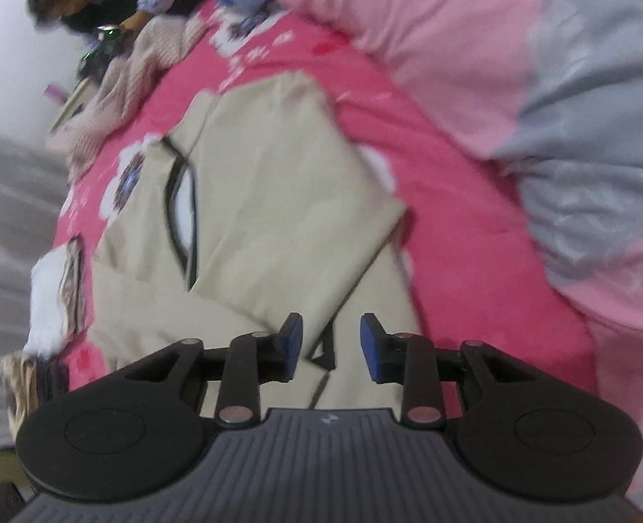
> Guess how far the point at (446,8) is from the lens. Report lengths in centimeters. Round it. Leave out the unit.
17
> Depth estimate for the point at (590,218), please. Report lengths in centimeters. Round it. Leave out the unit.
14
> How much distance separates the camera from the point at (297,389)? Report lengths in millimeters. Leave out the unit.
254
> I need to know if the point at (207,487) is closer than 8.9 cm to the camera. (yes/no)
Yes.
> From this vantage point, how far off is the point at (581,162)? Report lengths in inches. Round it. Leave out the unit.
5
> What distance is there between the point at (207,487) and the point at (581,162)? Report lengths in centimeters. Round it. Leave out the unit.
22
